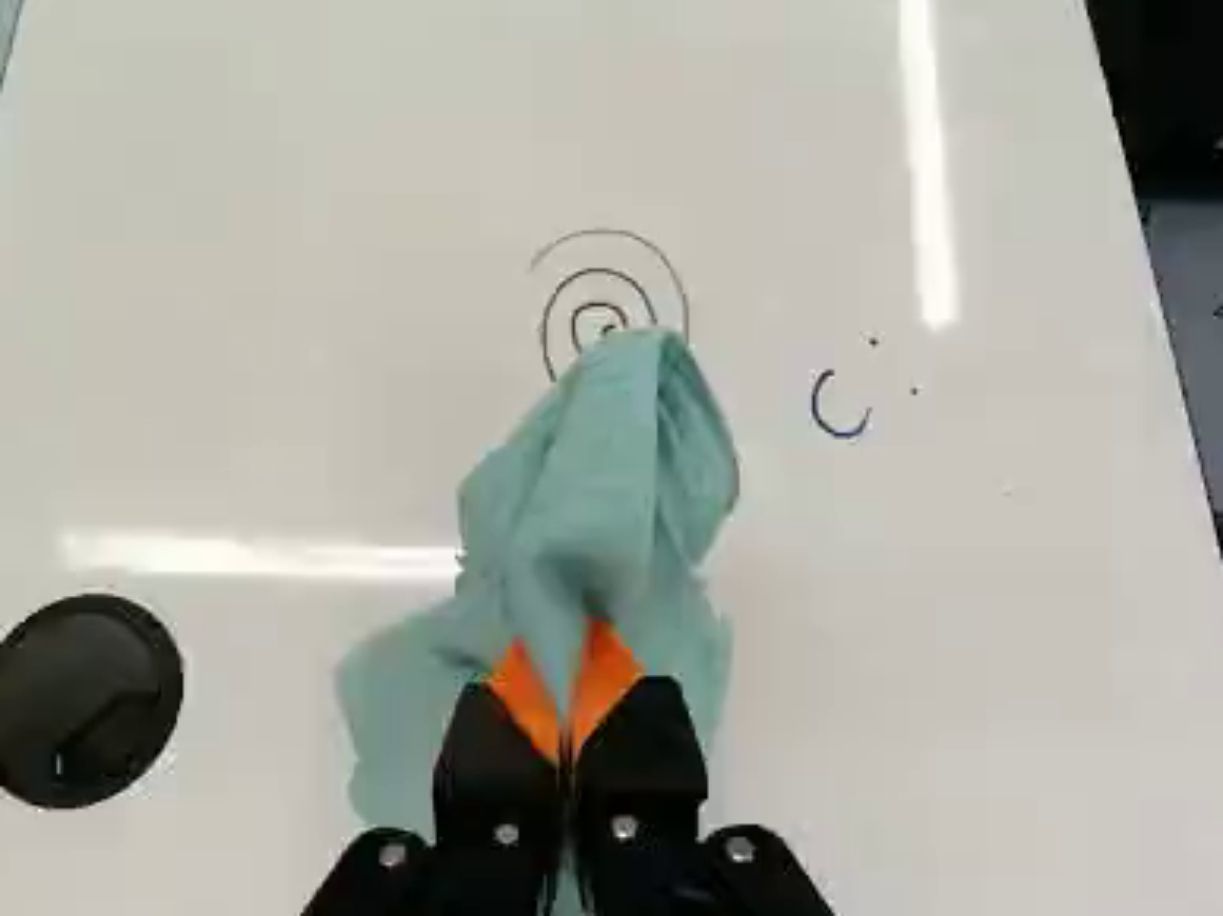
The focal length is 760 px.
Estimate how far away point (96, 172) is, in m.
0.383
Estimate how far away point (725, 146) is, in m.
0.392
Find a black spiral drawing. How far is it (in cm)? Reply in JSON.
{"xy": [602, 276], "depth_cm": 37.2}
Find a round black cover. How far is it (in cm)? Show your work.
Pixel: (80, 702)
Edge pixels: (79, 598), (79, 807)
Apparent size = 807 - 598 = 209 px
True size ≈ 8.5 cm
Distance from the camera = focal length * true size / apparent size = 760 * 8.5 / 209 = 30.9 cm
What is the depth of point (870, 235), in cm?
37.9
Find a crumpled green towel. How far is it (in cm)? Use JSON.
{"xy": [611, 481], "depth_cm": 19.7}
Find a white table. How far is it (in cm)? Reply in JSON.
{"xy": [314, 118], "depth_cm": 39.3}
